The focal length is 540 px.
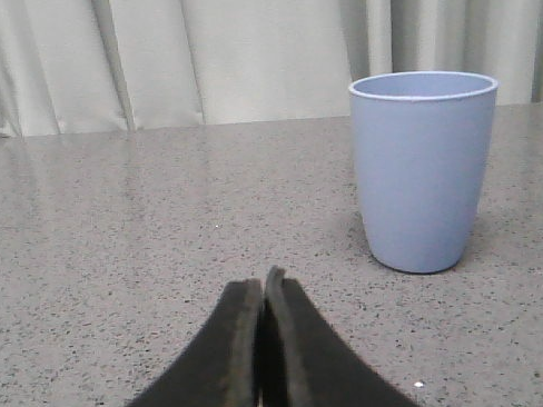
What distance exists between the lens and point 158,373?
9.82 inches

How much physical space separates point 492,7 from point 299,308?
26.21 inches

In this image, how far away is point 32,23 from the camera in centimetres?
62.4

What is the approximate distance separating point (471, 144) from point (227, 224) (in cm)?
18.4

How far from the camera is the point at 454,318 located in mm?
275

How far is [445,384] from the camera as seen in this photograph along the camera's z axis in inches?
9.19

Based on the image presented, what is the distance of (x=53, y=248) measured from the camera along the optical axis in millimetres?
378

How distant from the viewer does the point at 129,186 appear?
487 mm

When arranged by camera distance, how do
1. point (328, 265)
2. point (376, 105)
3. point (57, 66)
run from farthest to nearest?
point (57, 66), point (328, 265), point (376, 105)

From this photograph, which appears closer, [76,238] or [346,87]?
[76,238]

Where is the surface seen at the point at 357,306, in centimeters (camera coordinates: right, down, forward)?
(4.5, 5.4, 29.0)

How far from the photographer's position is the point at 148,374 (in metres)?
0.249

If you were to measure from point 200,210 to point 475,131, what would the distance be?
22.1cm

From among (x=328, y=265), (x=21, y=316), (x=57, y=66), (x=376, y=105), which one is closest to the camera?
(x=376, y=105)

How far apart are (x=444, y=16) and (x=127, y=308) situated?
1.762ft

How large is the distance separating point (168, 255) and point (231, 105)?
0.357 meters

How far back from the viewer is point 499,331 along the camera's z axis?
0.866 ft

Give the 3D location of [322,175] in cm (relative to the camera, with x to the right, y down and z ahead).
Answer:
(4.5, -2.5, 48.4)

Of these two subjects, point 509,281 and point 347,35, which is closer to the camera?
point 509,281

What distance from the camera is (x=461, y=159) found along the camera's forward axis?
0.279 meters

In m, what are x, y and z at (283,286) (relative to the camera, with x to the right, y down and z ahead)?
(0.002, 0.017, 0.115)

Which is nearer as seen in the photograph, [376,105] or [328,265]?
[376,105]

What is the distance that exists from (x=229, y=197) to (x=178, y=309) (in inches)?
6.49
